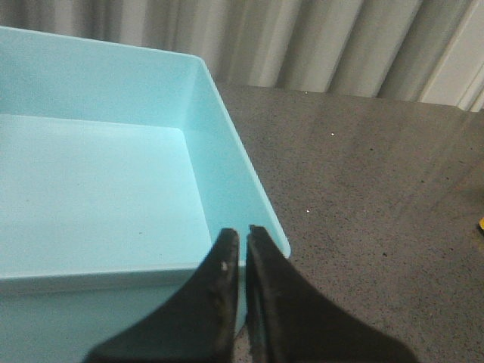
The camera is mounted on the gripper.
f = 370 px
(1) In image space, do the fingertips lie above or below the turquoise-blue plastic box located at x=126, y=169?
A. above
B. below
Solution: B
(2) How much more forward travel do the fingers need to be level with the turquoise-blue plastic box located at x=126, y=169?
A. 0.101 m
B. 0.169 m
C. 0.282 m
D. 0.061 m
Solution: C
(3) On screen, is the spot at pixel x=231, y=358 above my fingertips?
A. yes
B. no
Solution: B
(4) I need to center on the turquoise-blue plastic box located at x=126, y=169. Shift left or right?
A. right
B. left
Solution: B
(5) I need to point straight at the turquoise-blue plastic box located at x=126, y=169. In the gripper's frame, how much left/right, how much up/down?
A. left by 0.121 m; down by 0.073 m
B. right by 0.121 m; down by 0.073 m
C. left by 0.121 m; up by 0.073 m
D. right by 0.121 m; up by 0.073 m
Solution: A
